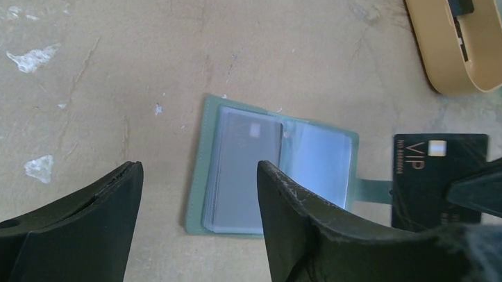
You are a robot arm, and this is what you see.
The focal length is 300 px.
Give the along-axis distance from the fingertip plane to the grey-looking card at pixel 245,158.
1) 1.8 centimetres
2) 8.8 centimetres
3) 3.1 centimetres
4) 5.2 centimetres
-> 4
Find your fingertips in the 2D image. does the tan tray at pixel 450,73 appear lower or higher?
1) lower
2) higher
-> 2
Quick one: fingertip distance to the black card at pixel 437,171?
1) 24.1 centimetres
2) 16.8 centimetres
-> 2
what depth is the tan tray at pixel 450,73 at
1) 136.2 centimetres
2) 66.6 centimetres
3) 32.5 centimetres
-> 3
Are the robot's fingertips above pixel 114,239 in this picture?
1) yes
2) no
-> 1
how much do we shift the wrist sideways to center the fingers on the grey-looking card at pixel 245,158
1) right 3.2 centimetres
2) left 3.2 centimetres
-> 1
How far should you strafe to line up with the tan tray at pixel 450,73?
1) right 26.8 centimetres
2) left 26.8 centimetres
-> 1
